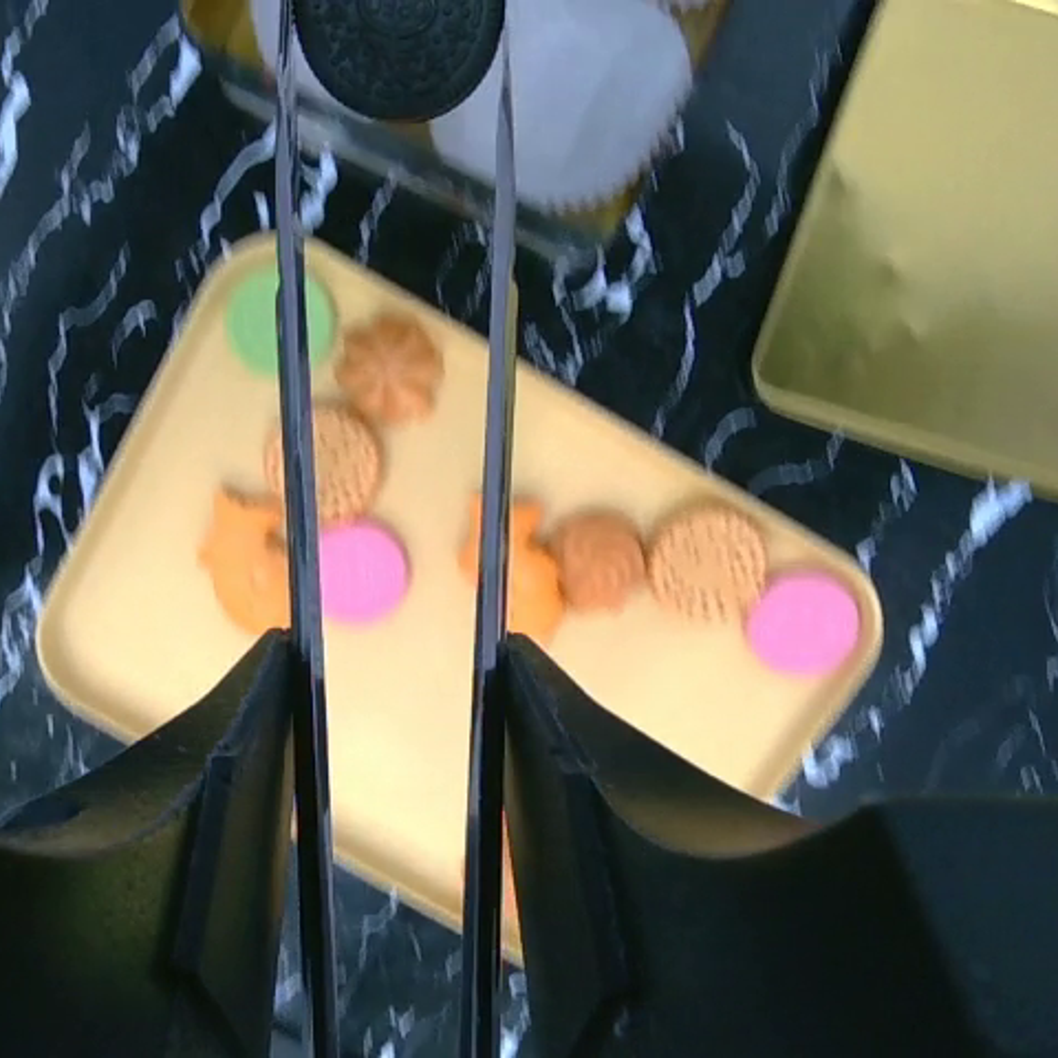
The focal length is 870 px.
Prompt: Seen from the camera, does reaching the orange swirl cookie at pixel (x=704, y=552) from its left put the hand between the green cookie at pixel (x=254, y=298) and the orange swirl cookie at pixel (x=704, y=552)?
Response: Yes

Prompt: Suppose the image is mirrored top-to-bottom; is the orange swirl cookie at pixel (x=704, y=552) then positioned lower in it than the green cookie at pixel (x=254, y=298)?
Response: No

Prompt: Packing a shelf left to right in the order shown in the photo, does the orange swirl cookie at pixel (x=704, y=552) go in after or before the green cookie at pixel (x=254, y=298)?
Response: After

